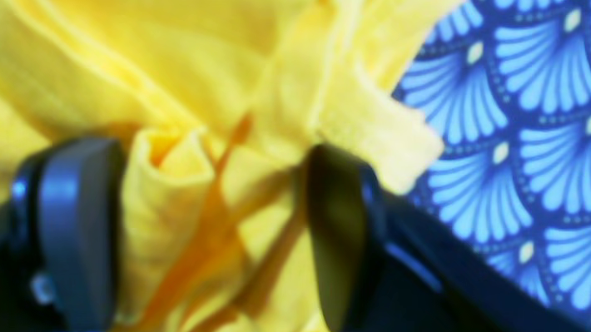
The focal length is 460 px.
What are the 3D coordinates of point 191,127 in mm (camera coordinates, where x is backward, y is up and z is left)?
(-109, 9, 25)

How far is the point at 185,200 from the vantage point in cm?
8.9

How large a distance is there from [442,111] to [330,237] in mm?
62

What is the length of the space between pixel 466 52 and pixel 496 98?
0.051ft

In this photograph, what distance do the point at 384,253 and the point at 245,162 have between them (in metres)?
0.04

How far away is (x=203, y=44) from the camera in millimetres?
105

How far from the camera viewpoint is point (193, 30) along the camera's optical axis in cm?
10.4

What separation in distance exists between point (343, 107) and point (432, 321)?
0.06 meters

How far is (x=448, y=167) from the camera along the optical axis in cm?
13.7

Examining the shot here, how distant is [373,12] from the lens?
0.394ft

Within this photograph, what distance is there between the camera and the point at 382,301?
0.279 feet

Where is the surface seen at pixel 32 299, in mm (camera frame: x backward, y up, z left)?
(-75, -24, 48)

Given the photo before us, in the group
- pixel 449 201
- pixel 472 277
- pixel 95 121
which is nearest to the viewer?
pixel 472 277

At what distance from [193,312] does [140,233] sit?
30 mm

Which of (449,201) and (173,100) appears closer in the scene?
(173,100)

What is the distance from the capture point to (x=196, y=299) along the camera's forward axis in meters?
0.11

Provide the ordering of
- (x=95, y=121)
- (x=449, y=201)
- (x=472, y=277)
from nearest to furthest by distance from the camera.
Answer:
1. (x=472, y=277)
2. (x=95, y=121)
3. (x=449, y=201)

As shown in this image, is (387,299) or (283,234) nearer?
(387,299)

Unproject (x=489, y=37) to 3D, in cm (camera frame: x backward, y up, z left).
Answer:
(-14.0, 3.4, -5.2)

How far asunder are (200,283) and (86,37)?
62 mm

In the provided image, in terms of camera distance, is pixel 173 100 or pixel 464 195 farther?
pixel 464 195

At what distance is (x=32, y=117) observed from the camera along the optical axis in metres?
0.10

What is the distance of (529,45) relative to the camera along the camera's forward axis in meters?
0.14
